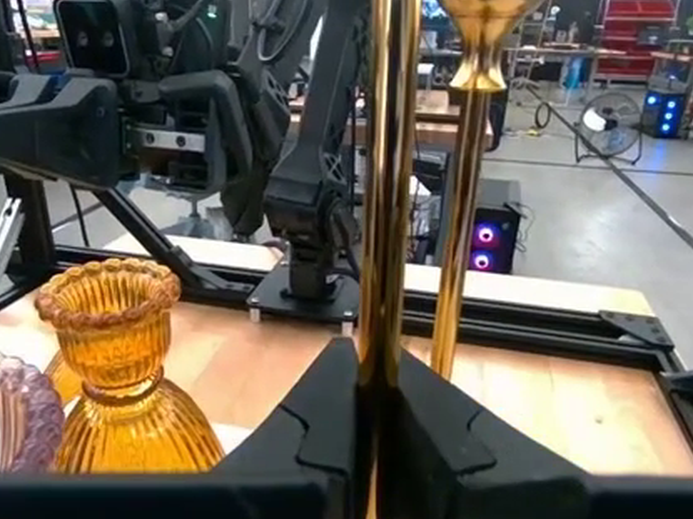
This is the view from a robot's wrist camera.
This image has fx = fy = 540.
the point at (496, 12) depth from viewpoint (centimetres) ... 10.8
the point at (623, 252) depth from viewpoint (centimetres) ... 310.9
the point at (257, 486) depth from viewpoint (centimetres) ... 3.3
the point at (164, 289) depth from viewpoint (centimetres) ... 15.0
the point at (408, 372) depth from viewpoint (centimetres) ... 8.7
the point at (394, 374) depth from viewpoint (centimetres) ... 8.6
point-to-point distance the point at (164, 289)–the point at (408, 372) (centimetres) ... 8.8
